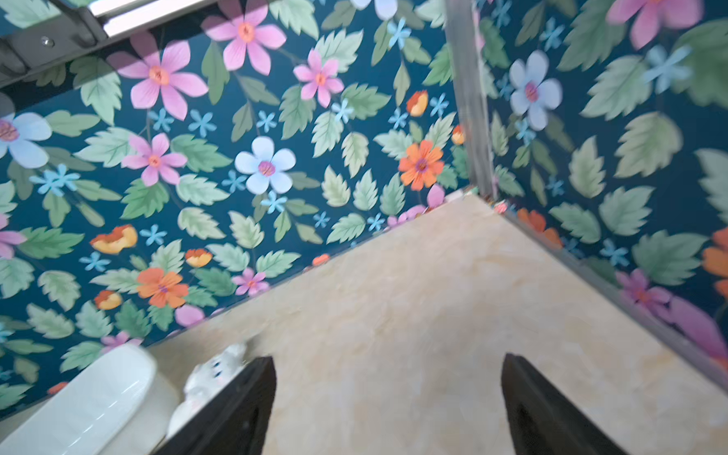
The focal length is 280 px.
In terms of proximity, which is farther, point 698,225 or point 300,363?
point 300,363

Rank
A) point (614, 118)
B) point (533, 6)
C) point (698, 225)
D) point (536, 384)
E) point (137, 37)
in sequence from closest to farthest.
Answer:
1. point (536, 384)
2. point (698, 225)
3. point (614, 118)
4. point (533, 6)
5. point (137, 37)

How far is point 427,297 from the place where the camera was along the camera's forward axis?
378 millimetres

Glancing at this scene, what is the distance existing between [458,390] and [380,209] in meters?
0.30

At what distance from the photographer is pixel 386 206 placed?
0.52 meters

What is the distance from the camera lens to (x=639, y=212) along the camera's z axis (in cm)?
28.5

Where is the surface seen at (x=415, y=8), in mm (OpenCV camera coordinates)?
(77, -301, 391)

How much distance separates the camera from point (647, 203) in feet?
0.90

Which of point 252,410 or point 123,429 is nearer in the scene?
point 252,410

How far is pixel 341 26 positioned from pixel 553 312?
1.439ft

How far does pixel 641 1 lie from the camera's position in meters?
0.21

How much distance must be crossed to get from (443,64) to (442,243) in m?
0.27

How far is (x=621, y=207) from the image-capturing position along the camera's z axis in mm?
302

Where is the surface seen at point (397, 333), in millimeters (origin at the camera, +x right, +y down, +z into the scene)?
(45, 124, 354)

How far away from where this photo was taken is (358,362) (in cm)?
34.5

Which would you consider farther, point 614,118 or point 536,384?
point 614,118

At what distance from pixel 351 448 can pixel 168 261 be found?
41.2 cm

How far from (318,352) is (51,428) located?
1.158 feet

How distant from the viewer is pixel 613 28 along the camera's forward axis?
23.4 centimetres

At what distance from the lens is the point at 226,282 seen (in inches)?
20.74

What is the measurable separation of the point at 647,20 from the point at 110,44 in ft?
1.89

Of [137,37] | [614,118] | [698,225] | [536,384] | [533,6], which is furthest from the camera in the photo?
[137,37]

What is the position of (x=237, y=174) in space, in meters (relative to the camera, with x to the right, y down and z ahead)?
(-0.201, -0.081, 0.447)
